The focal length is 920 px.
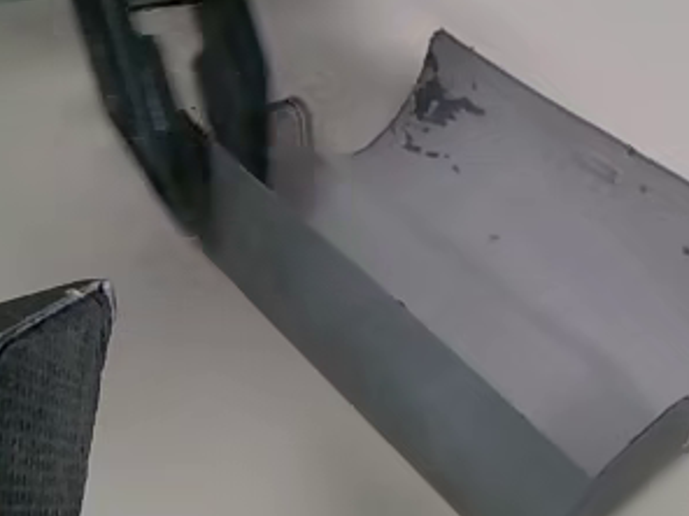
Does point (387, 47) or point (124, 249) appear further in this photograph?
point (387, 47)

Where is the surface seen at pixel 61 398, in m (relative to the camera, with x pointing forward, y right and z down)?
(0.085, -0.026, 0.013)

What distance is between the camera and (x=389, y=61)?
36.9 cm

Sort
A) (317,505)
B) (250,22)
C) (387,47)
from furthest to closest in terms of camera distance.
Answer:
(387,47) > (250,22) > (317,505)

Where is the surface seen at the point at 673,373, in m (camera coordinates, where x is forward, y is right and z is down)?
(0.252, 0.091, 0.032)

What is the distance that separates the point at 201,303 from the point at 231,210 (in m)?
0.027

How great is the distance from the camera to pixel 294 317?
244 mm

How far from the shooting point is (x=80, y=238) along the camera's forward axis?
0.265 meters

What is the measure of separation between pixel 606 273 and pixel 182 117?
135 mm

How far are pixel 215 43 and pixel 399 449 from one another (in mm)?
131

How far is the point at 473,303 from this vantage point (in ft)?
0.872

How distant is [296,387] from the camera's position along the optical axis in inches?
9.26

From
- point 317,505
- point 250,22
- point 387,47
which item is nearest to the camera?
point 317,505

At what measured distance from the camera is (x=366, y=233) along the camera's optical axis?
0.282 meters

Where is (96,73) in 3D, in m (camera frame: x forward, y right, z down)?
(0.252, -0.068, -0.051)

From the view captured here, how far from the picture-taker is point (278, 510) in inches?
8.20

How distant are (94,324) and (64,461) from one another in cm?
1.6

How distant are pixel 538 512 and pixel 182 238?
5.11 inches

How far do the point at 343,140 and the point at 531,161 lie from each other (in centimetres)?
6.5

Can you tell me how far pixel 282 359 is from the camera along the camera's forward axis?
241 millimetres

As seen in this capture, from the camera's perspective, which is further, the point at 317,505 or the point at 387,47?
the point at 387,47

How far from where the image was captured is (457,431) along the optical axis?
21.1 cm
